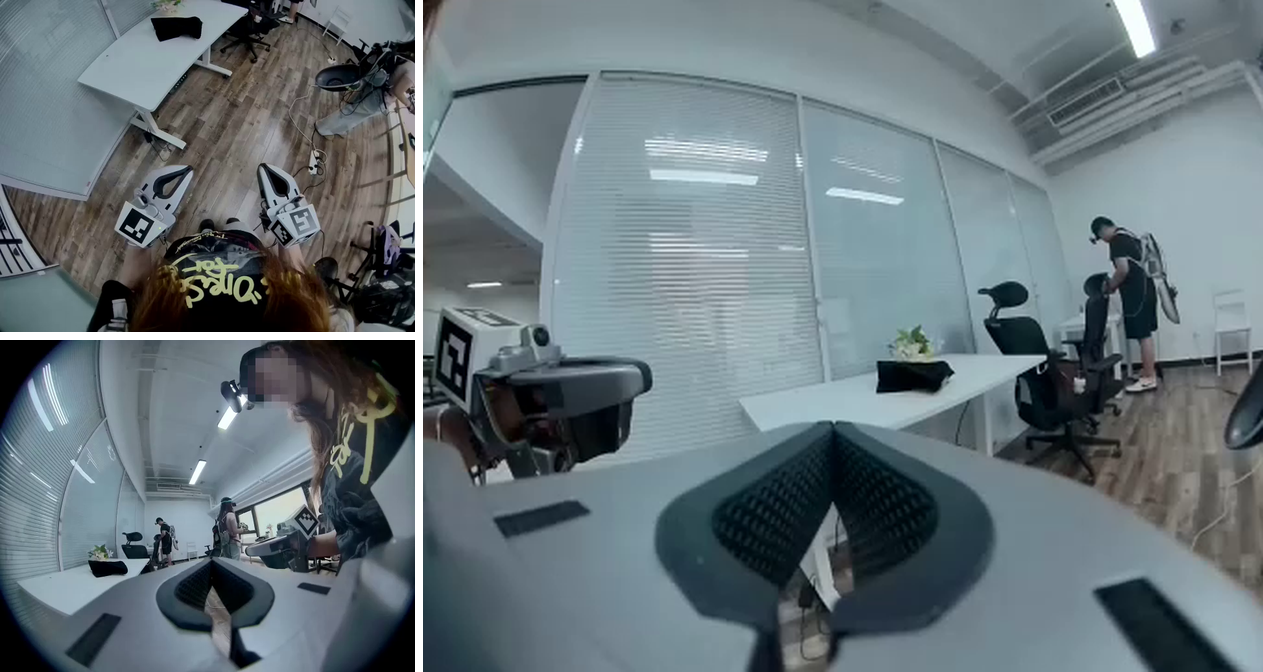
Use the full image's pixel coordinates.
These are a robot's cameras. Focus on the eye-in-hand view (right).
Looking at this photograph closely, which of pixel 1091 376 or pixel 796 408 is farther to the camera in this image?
pixel 1091 376

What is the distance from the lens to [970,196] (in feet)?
6.319

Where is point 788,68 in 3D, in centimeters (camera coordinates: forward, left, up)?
(120.7, 33.9, 159.9)

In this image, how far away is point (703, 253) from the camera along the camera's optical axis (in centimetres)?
103.0

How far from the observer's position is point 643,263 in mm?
916

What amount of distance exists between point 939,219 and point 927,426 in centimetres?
131.4

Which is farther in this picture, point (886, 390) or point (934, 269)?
point (934, 269)

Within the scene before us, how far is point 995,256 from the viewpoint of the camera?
6.613 ft

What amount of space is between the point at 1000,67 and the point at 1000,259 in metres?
2.164

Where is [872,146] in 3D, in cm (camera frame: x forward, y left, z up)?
(148.9, -19.7, 117.5)

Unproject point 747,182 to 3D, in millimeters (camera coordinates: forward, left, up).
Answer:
(1119, 447, 698)

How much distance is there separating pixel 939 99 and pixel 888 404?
264.4 cm

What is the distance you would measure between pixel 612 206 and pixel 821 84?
1.423 m

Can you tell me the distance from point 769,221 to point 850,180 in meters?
0.563

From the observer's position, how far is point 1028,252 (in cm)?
232.9

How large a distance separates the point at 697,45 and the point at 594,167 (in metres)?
0.975

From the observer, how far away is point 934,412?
0.737m

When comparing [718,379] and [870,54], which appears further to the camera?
[870,54]

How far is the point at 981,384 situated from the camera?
89.0 cm

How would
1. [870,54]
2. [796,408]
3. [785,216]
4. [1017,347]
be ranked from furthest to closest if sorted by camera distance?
[870,54], [1017,347], [785,216], [796,408]

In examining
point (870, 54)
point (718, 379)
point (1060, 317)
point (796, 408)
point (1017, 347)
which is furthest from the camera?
point (1060, 317)

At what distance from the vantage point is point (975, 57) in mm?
1836

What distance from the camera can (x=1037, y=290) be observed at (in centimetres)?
232.7
